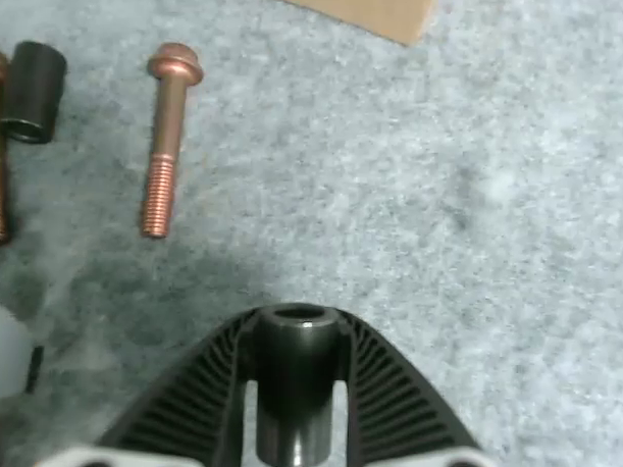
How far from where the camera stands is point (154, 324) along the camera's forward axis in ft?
0.519

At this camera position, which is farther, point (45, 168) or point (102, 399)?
point (45, 168)

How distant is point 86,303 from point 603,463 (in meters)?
0.182

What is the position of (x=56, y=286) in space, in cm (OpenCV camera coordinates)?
(-8.7, 1.8, 16.1)

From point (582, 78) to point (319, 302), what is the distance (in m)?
0.149

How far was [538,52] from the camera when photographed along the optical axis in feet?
0.650

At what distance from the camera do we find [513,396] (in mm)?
155

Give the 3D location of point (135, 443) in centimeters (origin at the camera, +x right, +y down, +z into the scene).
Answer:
(-2.9, 3.4, 7.6)

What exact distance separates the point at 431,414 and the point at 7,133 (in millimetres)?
171

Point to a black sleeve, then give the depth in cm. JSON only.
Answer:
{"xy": [294, 390], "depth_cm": 10.3}

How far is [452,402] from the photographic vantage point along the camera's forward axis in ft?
0.508

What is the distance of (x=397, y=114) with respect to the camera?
185 mm

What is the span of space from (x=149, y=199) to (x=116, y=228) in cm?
1.6

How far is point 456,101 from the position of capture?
18.9 cm

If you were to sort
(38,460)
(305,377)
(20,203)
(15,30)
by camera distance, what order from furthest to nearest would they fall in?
(15,30), (20,203), (38,460), (305,377)

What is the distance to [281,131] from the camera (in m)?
0.181

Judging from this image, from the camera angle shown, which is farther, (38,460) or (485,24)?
(485,24)

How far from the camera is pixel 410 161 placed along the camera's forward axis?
179 mm
